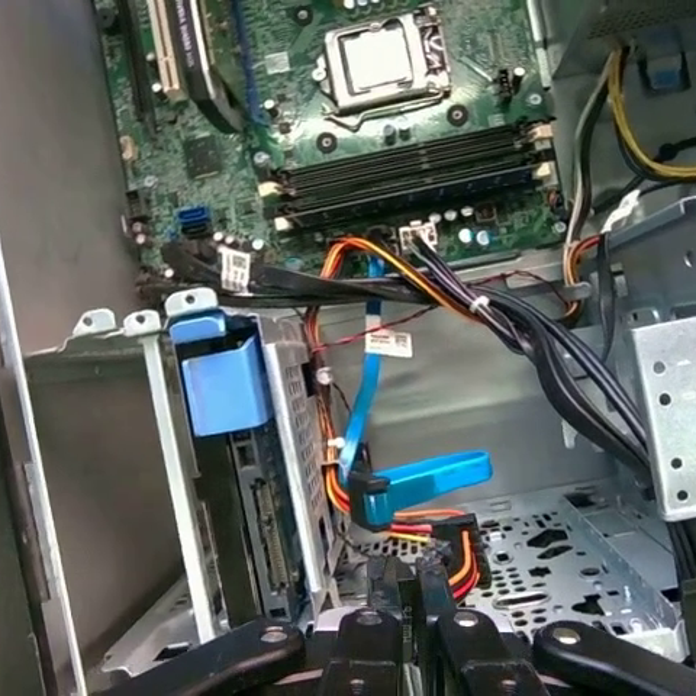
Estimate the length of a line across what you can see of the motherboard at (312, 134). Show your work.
Actual size: about 24.1 cm
Edges: (120, 137), (551, 132)
Size in the image = sqrt((551 - 120)^2 + (137 - 132)^2) = 431 px
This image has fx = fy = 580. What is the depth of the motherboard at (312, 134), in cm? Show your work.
Distance = focal length * actual size / size in the image = 580 * 24.1 / 431 = 32.4 cm
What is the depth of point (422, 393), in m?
0.34
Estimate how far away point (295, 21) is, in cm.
32.6
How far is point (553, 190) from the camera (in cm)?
31.7
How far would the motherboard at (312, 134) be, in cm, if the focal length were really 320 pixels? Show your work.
Distance = focal length * actual size / size in the image = 320 * 24.1 / 431 = 17.9 cm
